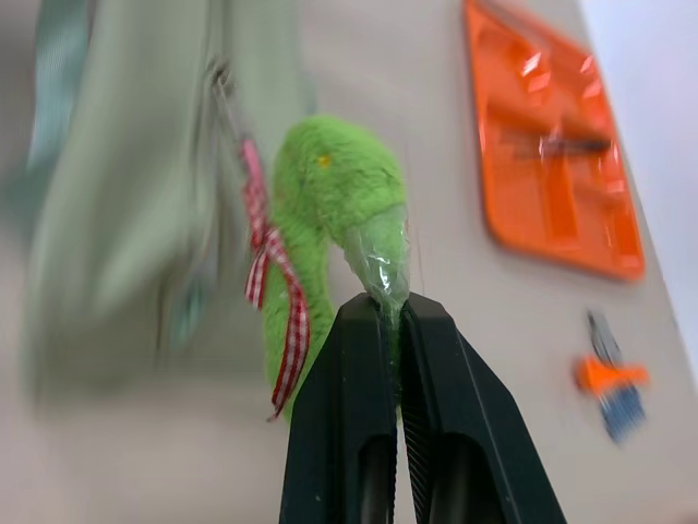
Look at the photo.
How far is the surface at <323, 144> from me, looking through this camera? 10.9 cm
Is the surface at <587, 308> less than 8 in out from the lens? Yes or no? No
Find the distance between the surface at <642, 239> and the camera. 54.3 cm
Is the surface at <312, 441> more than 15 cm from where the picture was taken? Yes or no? No
